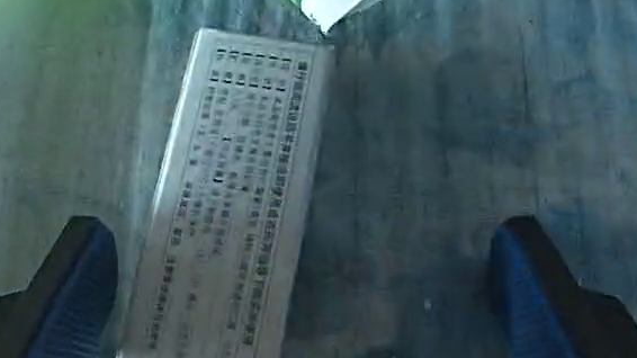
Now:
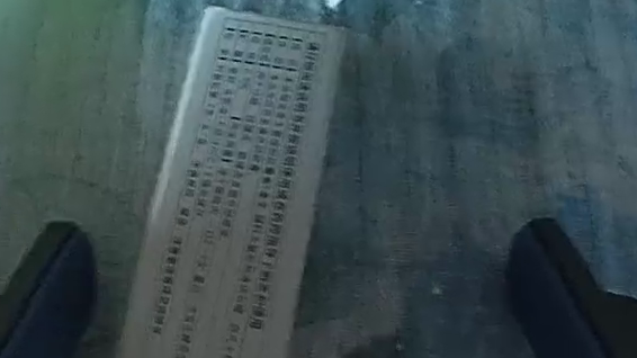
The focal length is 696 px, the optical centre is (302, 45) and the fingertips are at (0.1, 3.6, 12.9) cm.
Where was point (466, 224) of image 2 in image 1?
[458, 237]
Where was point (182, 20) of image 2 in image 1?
[183, 38]
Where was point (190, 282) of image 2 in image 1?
[184, 299]
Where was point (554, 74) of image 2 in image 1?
[552, 87]
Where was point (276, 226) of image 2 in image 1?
[267, 244]
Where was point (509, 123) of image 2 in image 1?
[505, 135]
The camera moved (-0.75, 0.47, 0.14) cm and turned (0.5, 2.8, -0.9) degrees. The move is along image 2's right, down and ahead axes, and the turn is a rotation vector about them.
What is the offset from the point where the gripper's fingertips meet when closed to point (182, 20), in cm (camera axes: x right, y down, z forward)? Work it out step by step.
In image 1: (183, 38)
Lens distortion: small
Without the rotation = (183, 38) rotated by (-0.5, -2.8, 0.9) degrees = (148, 42)
Parallax in x = 148 - 182 = -34 px
Pixels from centre = 148 - 302 = -154 px
Depth = (focal length * move right - pixels from centre * move ahead) / parallax = (696 * (-0.75) - (-154) * 0.14) / (-34) = (-522 - (-21.56)) / (-34) = -500.44 / (-34) = 14.7 cm
Right of the camera = (x - centre x) * depth / focal length = (182 - 302) * 14.7 / 696 = -2.5 cm
Down from the camera = (y - centre y) * depth / focal length = (20 - 45) * 14.7 / 696 = -0.5 cm
From the fingertips = (right, down, depth) - fingertips = (-2.5, -0.5, 14.7) - (0.1, 3.6, 12.9) = (-2.6, -4.1, 1.8) cm
Between the fingers? no
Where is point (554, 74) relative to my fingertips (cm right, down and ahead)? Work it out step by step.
In image 1: (552, 87)
Lens distortion: small
Without the rotation = (552, 87) rotated by (-0.5, -2.8, 0.9) degrees = (514, 96)
Parallax in x = 514 - 554 = -40 px
Pixels from centre = 514 - 302 = 212 px
Depth = (focal length * move right - pixels from centre * move ahead) / parallax = (696 * (-0.75) - 212 * 0.14) / (-40) = (-522 - 29.68) / (-40) = -551.68 / (-40) = 13.8 cm
Right of the camera ~ 5.2 cm
Down from the camera ~ 0.6 cm
From the fingertips = (right, down, depth) - fingertips = (5.2, 0.6, 13.8) - (0.1, 3.6, 12.9) = (5.1, -3.0, 0.9) cm
Between the fingers? no
